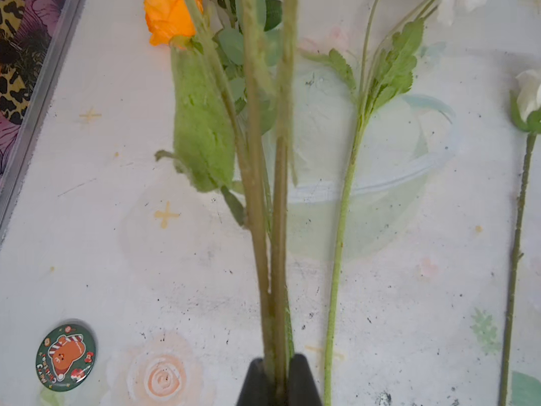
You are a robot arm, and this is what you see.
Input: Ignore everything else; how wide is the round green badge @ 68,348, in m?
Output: ~0.049 meters
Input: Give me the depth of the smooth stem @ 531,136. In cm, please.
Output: ~33.9 centimeters
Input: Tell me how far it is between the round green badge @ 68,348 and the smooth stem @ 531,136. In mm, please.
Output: ~472 millimeters
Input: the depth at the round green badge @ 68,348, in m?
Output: ~0.293 meters
